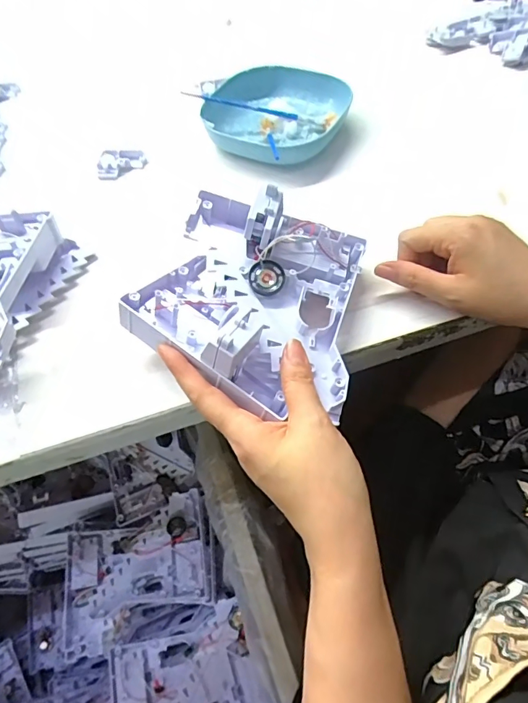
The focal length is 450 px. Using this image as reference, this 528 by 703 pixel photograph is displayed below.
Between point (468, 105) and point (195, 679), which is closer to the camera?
point (195, 679)

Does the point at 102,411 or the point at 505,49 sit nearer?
the point at 102,411

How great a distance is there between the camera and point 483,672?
0.199 m

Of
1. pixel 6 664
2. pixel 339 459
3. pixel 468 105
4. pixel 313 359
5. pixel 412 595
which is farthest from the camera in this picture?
pixel 6 664

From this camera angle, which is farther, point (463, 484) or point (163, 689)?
point (163, 689)

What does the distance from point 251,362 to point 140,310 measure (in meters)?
0.085

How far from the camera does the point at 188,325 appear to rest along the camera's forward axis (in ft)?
1.033

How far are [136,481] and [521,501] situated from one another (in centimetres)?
49.5

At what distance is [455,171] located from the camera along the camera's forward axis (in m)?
0.732

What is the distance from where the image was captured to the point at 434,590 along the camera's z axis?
1.084ft

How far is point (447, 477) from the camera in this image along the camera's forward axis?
18.79 inches

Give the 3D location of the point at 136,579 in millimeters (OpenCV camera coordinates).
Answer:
(-163, 293, 581)

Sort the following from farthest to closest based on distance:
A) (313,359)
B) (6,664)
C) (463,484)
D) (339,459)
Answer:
(6,664), (463,484), (313,359), (339,459)

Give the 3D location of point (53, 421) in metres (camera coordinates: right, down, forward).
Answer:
(-0.146, 0.049, 0.316)

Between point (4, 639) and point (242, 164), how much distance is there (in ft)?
2.873

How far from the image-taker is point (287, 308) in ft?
1.059

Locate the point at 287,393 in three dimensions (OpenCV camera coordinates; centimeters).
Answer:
(1.4, 2.6, 27.8)

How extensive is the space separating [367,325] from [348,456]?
0.122 m

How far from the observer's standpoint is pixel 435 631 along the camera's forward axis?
310 millimetres

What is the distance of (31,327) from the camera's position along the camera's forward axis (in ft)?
1.175

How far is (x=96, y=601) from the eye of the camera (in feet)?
1.868

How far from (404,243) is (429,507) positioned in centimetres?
28.3

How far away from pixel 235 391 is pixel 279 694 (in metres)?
0.382
